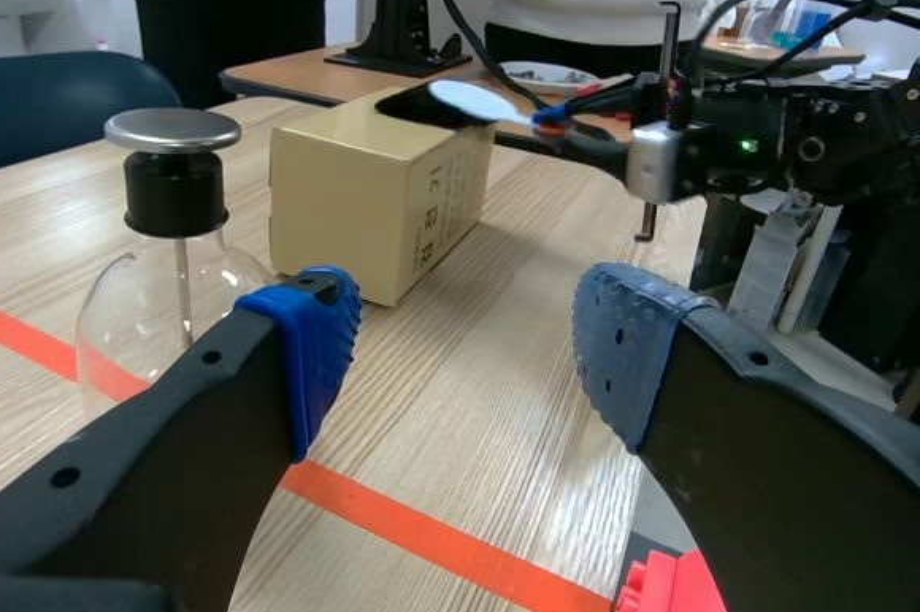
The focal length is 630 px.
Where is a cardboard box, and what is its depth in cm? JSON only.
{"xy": [375, 192], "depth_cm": 37.9}
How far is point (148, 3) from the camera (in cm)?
133.5
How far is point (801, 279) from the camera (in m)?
1.634
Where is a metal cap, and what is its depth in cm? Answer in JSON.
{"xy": [156, 129], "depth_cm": 23.0}
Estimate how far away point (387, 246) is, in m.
0.393
